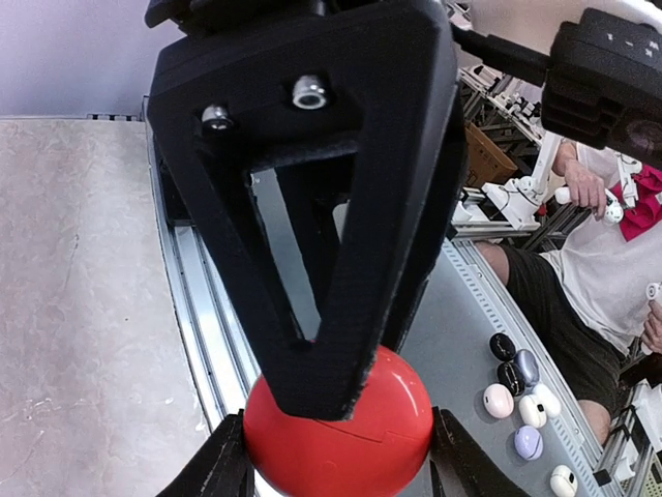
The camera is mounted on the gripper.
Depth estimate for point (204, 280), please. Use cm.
Its depth is about 37.6 centimeters.
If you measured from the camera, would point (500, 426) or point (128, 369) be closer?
Point (128, 369) is in front.
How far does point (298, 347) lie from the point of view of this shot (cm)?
I'd say 7.0 centimeters.
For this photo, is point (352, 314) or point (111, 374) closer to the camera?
That would be point (352, 314).
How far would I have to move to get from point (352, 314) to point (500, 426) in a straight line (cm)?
Around 47.5 centimeters, point to point.
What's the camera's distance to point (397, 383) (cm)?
Close to 8.2 centimeters.
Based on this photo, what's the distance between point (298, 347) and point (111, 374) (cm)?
Looks like 27.9 centimeters.
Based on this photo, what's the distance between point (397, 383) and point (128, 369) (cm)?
Best guess: 28.1 centimeters.
